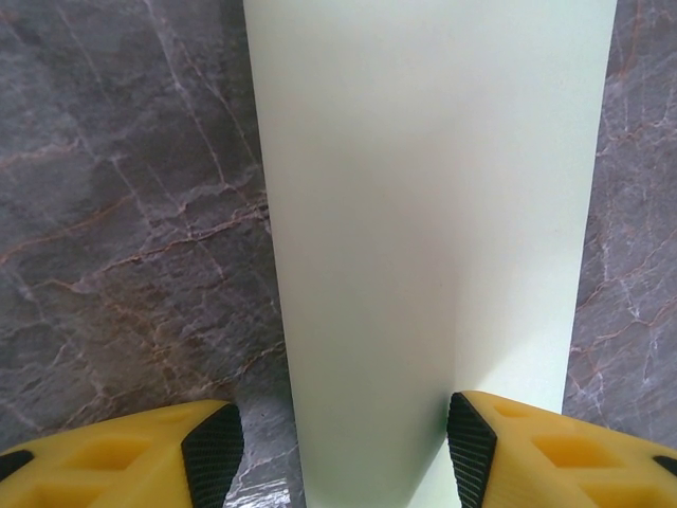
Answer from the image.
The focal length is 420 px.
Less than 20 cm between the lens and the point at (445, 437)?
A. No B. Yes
B
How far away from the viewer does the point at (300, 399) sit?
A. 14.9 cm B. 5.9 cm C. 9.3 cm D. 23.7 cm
C
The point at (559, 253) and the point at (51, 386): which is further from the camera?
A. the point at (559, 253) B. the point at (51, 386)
A
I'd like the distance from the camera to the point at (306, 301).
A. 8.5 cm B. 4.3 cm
A
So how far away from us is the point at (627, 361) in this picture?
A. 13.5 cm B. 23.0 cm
A
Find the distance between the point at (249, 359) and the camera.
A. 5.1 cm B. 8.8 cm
B
